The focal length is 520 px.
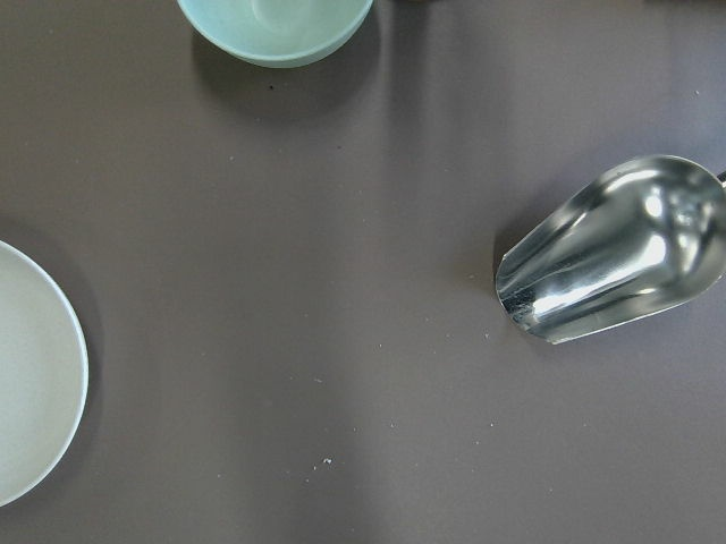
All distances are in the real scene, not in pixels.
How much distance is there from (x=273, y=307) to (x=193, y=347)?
0.213 feet

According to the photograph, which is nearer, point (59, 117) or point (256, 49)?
point (256, 49)

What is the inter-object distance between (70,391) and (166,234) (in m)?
0.128

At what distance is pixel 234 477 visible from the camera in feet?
1.229

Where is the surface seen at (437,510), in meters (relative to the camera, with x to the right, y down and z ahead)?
(0.051, 0.169, 0.369)

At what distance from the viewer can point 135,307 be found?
37.9cm

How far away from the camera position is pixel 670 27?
366 mm

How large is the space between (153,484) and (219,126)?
26.2 centimetres

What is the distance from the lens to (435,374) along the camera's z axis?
37.0 centimetres

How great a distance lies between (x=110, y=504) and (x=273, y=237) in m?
0.227

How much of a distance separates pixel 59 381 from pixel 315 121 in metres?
0.259

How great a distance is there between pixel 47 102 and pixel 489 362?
0.372 meters

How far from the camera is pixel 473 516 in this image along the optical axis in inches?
14.47

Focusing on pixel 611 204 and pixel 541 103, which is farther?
pixel 541 103

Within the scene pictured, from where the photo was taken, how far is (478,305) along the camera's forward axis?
369 millimetres

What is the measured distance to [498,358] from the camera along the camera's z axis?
1.209 feet

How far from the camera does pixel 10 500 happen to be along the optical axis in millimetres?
359

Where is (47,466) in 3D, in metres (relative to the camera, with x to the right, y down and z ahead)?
(-0.218, 0.135, 0.359)

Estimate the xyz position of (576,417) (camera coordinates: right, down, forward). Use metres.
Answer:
(0.148, 0.103, 0.366)

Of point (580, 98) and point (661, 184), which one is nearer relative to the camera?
point (661, 184)

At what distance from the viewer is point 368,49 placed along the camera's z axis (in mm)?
375
